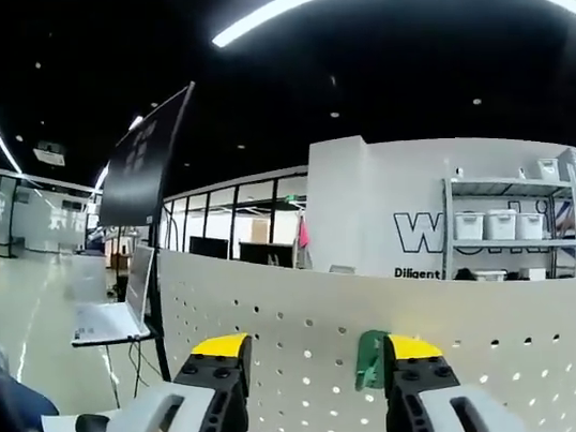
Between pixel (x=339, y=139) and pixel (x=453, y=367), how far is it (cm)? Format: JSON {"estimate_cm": 300.1}
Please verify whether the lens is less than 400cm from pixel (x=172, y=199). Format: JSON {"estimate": false}
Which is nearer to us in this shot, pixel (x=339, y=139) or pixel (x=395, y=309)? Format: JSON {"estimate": "pixel (x=395, y=309)"}
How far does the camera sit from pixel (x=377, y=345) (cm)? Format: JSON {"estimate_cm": 11.8}
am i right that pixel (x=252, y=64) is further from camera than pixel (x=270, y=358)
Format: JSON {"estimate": true}
